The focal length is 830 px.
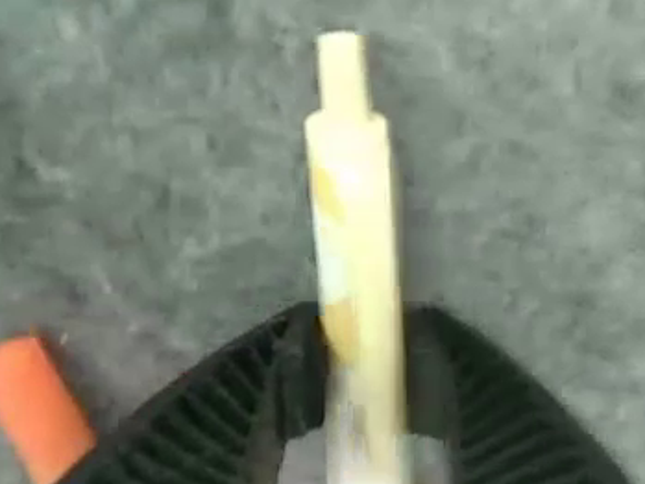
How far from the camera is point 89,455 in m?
0.100

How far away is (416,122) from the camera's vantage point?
0.110m

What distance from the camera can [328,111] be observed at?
11.0 centimetres

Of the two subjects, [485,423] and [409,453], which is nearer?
[485,423]

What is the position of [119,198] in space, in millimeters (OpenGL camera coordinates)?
(-28, 6, -117)

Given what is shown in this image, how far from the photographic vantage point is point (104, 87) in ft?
0.371

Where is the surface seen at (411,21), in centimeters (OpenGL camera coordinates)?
(1.1, 2.9, -10.6)

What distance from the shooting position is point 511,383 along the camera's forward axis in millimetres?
109

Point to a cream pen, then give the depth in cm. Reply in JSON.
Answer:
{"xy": [352, 217], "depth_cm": 11.4}

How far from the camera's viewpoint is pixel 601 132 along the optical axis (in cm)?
10.7

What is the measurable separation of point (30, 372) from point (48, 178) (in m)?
0.028

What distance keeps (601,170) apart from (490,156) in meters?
0.015

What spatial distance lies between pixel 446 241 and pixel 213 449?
0.041 meters

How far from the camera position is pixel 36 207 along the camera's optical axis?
0.119m

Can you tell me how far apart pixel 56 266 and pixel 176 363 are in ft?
0.071

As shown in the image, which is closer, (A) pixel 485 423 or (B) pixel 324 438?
(A) pixel 485 423

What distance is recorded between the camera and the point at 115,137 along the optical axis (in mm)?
115
